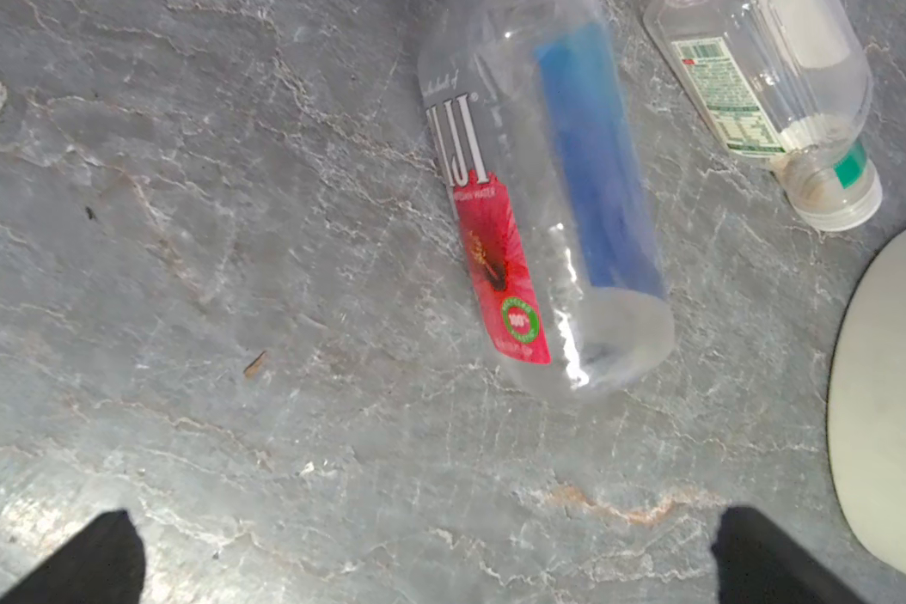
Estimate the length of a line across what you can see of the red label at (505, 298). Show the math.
True size ≈ 6.2 cm
Opposite edges: (476, 184), (522, 360)
Size in the image = √((522 − 476)² + (360 − 184)²) = 182 px
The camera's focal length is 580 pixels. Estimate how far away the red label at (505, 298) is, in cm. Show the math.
Depth = focal length × true size / size in the image = 580 × 6.2 / 182 = 19.8 cm
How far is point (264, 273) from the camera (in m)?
0.219
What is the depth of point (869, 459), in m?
0.337
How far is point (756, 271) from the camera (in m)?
0.329
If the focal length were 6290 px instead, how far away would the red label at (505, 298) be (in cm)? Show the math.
Depth = focal length × true size / size in the image = 6290 × 6.2 / 182 = 214.3 cm
